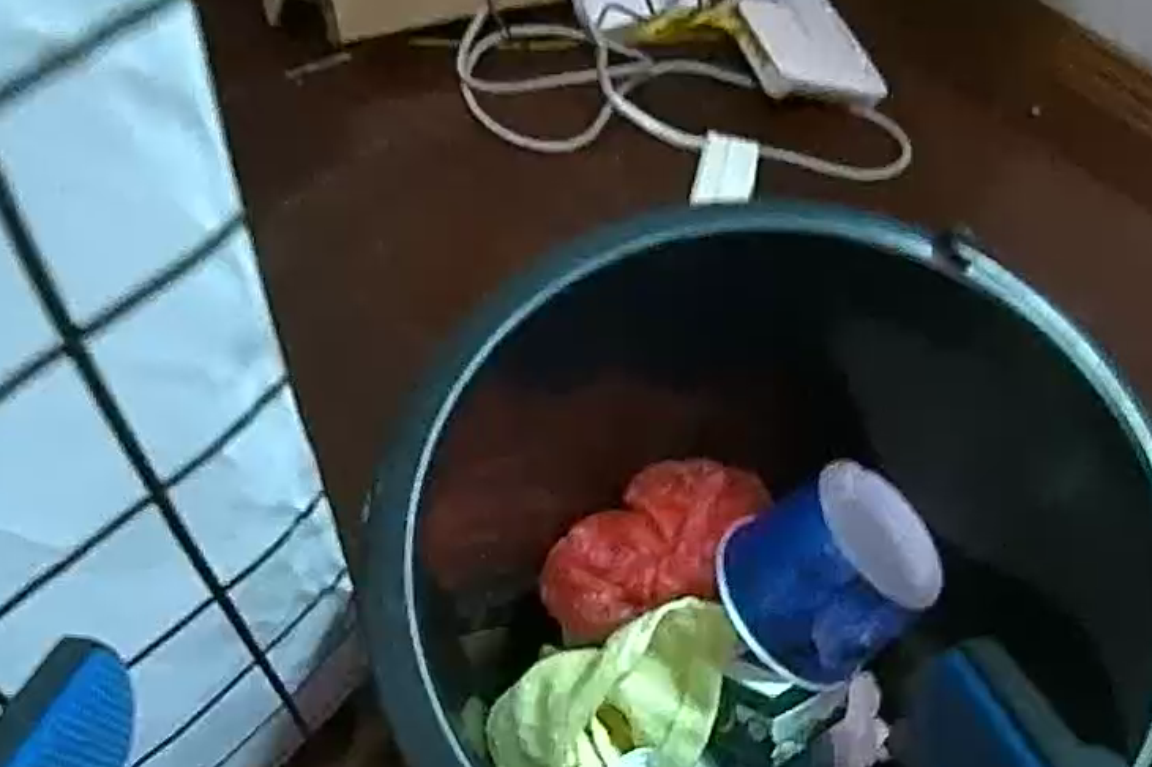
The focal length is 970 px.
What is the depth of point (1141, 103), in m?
0.670
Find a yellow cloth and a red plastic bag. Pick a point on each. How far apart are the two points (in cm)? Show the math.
Yellow cloth: pixel (594, 742), depth ≈ 36.8 cm
Red plastic bag: pixel (620, 564), depth ≈ 38.1 cm
Gap across the image ≈ 7.3 cm
Depth gap = 38.1 - 36.8 = 1.3 cm
Straight-line distance = √(gap across the image² + depth gap²) = √(7.3² + 1.3²) = 7.4 cm
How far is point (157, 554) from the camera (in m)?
0.162
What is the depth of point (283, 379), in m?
0.164
